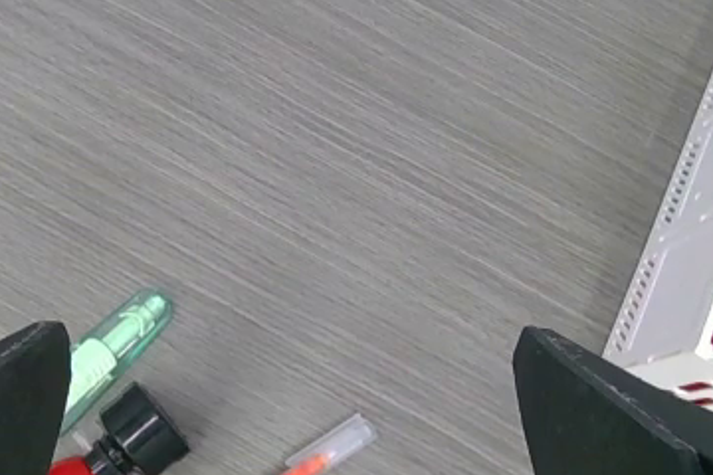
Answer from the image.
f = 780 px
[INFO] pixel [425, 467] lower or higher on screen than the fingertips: lower
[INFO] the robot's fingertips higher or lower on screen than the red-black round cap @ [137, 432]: higher
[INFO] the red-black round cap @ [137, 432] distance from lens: 33 centimeters
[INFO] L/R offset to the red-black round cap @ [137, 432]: left 7 centimeters
